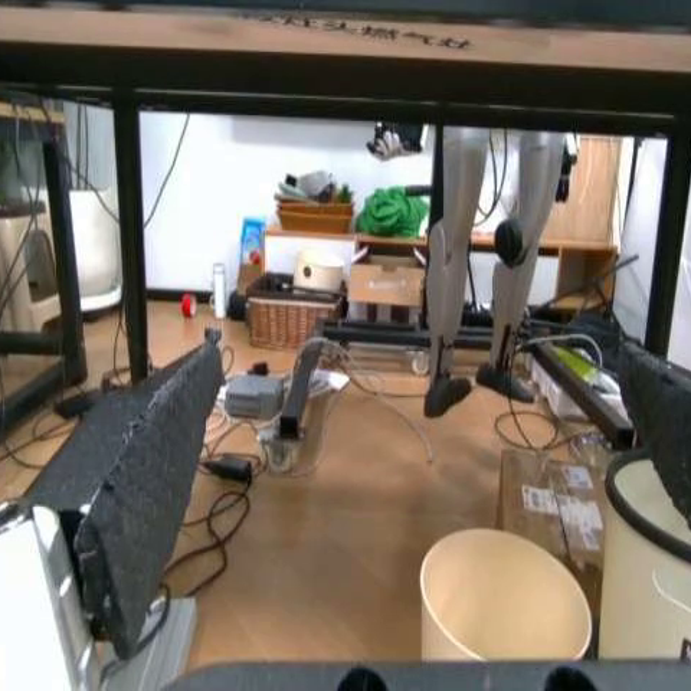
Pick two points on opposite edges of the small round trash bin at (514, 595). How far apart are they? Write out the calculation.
Real size ~ 22.3 cm
Endpoints: (421, 595), (583, 595)
Size in the image = 583 - 421 = 162 px
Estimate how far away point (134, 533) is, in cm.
8.0
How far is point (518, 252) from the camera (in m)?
1.265
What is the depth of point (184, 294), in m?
2.732
